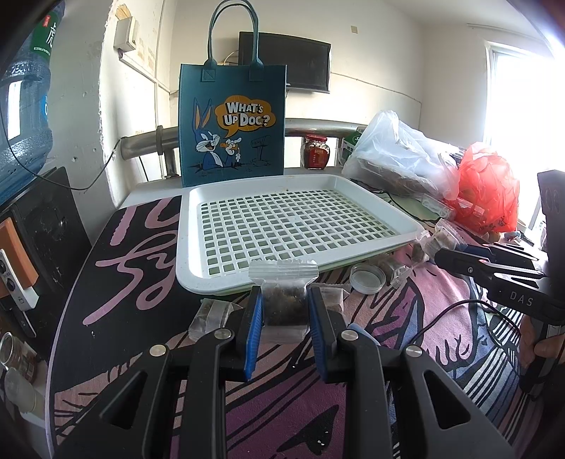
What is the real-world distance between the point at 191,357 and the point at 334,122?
2.386ft

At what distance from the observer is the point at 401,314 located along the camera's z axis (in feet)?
0.610

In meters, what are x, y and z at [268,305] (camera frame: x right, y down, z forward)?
(-0.008, 0.038, 0.117)

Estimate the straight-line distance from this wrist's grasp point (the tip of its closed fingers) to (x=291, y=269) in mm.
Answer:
16

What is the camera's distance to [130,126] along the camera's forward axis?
0.461 m

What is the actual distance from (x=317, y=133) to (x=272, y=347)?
0.622 meters

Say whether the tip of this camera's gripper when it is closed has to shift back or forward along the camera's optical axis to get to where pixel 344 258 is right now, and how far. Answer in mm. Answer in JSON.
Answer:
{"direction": "forward", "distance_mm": 71}

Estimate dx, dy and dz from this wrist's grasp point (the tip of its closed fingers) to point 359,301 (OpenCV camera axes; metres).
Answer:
(0.076, 0.030, 0.072)

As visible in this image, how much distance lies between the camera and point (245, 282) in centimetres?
17.1

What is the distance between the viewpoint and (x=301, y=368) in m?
0.143

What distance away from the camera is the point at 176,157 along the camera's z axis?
19.92 inches

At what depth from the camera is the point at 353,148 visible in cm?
57.0

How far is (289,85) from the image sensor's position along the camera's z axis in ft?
4.414

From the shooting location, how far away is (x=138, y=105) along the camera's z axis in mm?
509

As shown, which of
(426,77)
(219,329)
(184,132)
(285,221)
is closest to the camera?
(219,329)

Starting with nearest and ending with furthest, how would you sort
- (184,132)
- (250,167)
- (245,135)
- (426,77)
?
(184,132)
(245,135)
(250,167)
(426,77)

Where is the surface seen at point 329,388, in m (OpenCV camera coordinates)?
(0.034, 0.111, 0.128)

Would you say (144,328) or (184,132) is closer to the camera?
(144,328)

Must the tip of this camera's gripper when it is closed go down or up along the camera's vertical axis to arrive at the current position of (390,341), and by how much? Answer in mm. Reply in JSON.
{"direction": "down", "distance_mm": 58}

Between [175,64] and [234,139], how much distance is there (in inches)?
50.62

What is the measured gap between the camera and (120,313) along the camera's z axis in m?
0.163

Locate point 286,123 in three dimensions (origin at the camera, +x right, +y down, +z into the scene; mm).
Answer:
(9, -328, 570)

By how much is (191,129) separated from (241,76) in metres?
0.170

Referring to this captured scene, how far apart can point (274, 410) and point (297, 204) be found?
305 millimetres

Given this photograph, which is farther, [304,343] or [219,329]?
[304,343]

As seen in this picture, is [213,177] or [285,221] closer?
[285,221]

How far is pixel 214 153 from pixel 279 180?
188 mm
